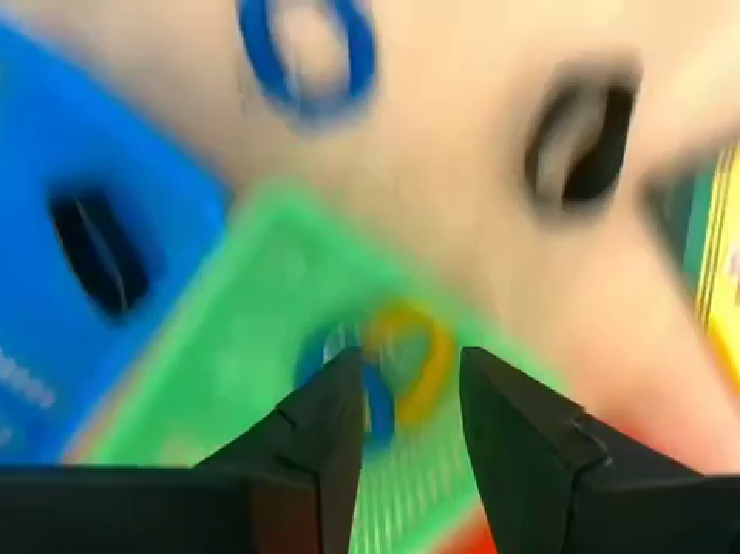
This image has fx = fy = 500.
For the arm to point straight at the blue basket at x=22, y=172, its up/down shift in the gripper's own frame is 1.2 inches up.
The left-right offset of the green basket at x=292, y=272 with respect to the end effector is 1.6 inches to the left.
To be in line with the blue basket at x=22, y=172, the fingertips should slide 5.8 inches to the left.
The blue basket at x=22, y=172 appears at a camera distance of 7.8 inches.
The remaining forward travel before the fingers are even with the green basket at x=292, y=272 is 3.8 inches.
